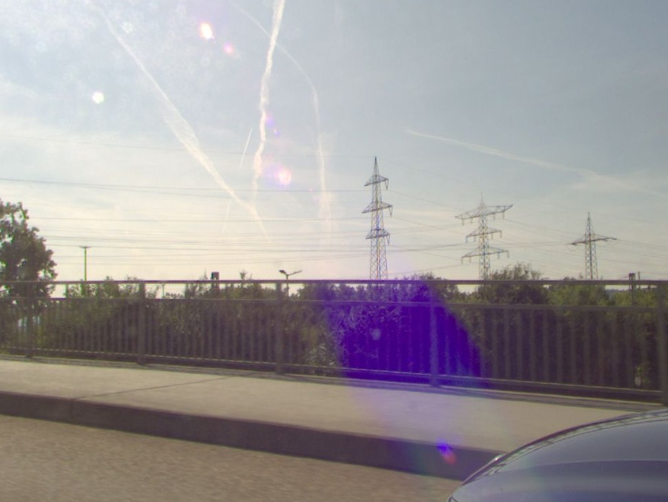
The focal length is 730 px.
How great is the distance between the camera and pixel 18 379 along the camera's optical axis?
355 inches

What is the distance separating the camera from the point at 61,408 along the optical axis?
7.26 metres

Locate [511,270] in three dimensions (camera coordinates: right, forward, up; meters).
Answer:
(13.41, 54.23, -1.40)

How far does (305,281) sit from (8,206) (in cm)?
6814

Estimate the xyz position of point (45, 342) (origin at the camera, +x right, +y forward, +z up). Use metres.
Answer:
(-4.68, 11.96, -1.43)

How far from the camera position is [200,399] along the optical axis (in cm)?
739

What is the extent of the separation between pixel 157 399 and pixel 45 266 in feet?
217

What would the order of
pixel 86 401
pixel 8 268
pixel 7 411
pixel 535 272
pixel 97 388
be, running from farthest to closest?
1. pixel 8 268
2. pixel 535 272
3. pixel 97 388
4. pixel 7 411
5. pixel 86 401

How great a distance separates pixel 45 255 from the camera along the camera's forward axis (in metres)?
69.0

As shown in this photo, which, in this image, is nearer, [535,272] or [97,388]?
[97,388]

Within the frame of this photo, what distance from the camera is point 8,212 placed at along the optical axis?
69.9 metres

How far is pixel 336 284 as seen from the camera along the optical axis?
30.2 ft

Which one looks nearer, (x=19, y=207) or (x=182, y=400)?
(x=182, y=400)

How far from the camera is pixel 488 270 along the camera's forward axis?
54.2 m

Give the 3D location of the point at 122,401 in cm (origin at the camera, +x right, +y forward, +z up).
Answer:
(-206, 717, -142)

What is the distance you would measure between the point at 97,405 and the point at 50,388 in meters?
1.41

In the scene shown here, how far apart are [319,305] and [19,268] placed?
214ft

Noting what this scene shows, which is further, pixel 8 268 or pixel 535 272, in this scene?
pixel 8 268

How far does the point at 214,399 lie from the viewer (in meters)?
7.44

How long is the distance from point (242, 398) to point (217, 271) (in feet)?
120

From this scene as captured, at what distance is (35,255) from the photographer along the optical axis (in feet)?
224

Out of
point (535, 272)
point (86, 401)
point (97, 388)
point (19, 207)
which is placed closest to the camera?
point (86, 401)

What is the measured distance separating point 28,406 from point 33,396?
0.37 ft
